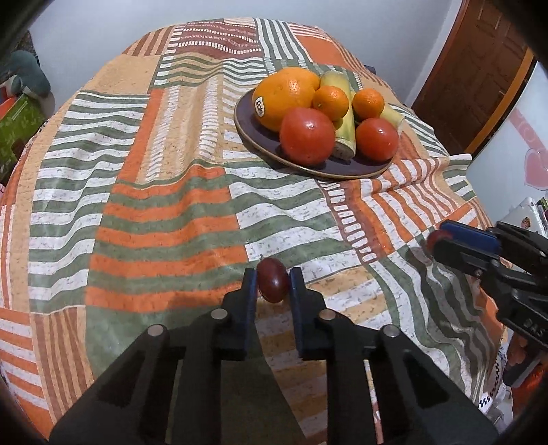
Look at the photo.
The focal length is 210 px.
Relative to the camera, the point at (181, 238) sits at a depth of 0.14 m.
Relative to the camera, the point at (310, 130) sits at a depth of 0.16 m.
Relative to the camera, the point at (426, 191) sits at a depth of 0.21 m.
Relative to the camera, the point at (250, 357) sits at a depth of 0.10 m.
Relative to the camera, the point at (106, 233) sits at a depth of 0.12 m.
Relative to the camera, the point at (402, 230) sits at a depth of 0.16 m.
